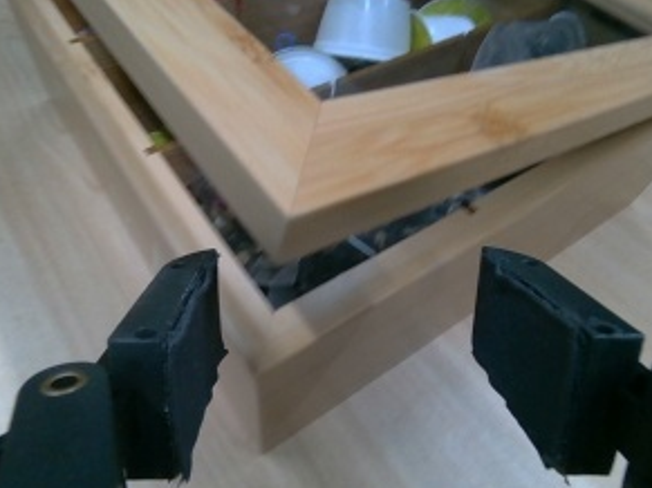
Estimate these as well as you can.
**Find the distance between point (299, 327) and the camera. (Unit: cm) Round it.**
12cm

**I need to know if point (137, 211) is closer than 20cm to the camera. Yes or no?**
Yes

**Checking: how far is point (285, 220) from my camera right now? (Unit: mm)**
98mm

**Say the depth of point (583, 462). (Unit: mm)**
74mm

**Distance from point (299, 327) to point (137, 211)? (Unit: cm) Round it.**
8cm

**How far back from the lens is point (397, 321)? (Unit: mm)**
149mm

